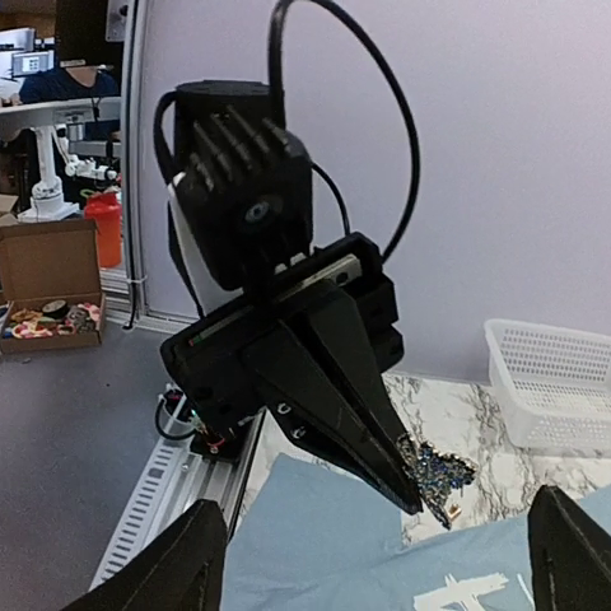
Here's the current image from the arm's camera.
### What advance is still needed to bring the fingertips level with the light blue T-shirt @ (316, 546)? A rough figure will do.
That'd be 21 cm.

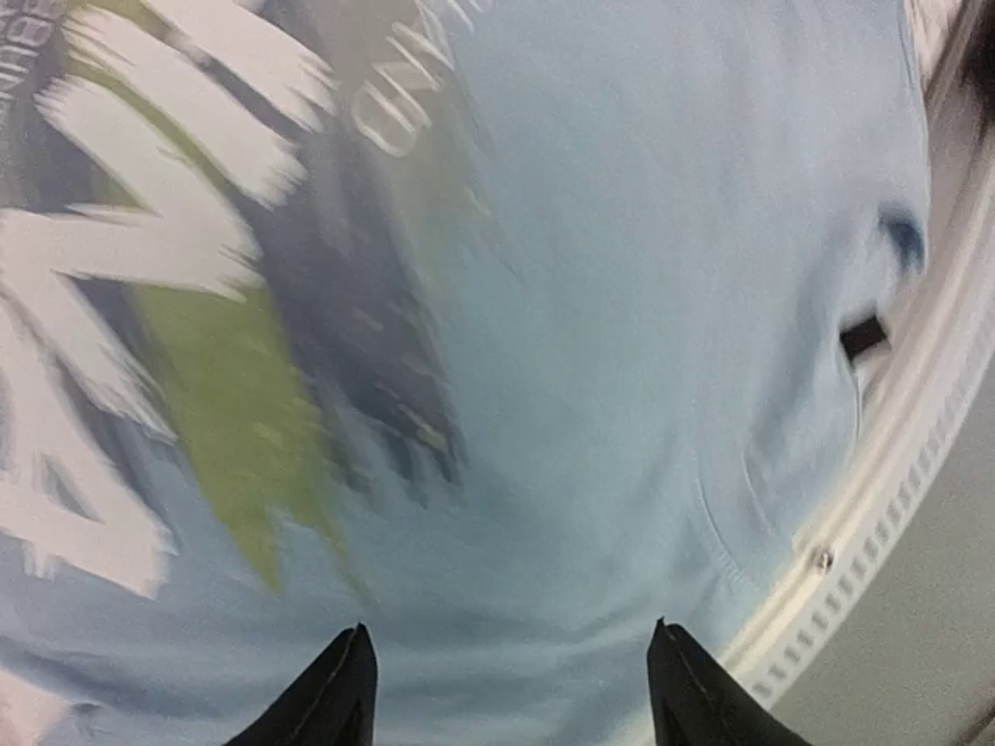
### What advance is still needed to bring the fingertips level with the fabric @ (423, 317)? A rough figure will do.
That'd be 8 cm.

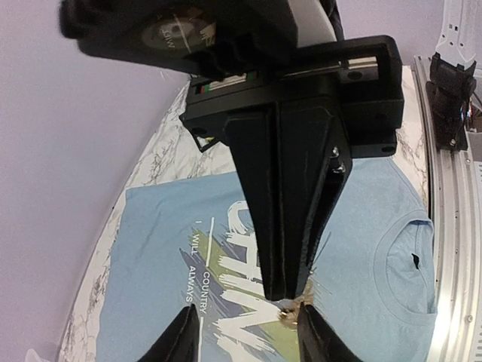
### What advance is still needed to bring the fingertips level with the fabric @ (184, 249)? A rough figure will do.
That'd be 32 cm.

